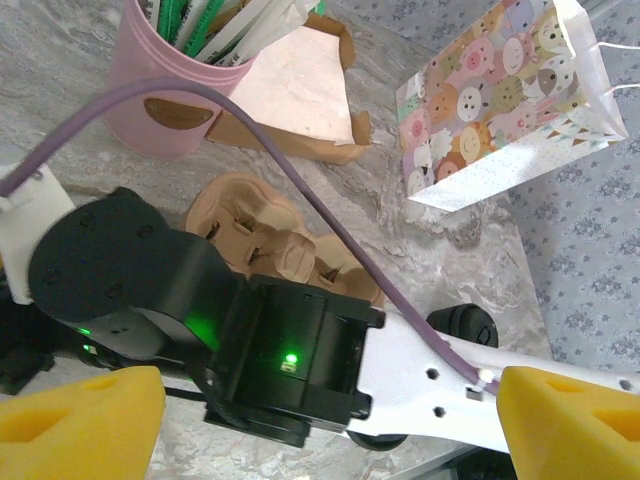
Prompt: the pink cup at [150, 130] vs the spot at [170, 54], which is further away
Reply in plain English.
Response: Checking the pink cup at [150, 130] against the spot at [170, 54], the farther from the camera turns out to be the pink cup at [150, 130].

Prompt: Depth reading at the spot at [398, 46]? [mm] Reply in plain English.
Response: The depth of the spot at [398, 46] is 748 millimeters.

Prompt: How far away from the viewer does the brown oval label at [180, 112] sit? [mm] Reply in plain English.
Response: The estimated depth of the brown oval label at [180, 112] from the camera is 340 millimeters.

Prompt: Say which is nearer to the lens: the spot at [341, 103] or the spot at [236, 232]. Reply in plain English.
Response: Of the spot at [341, 103] and the spot at [236, 232], the one in front from the camera's view is the spot at [236, 232].

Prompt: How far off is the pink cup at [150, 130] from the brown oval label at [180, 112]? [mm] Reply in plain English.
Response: In the real scene, the brown oval label at [180, 112] and the pink cup at [150, 130] are separated by 43 millimeters, point to point.

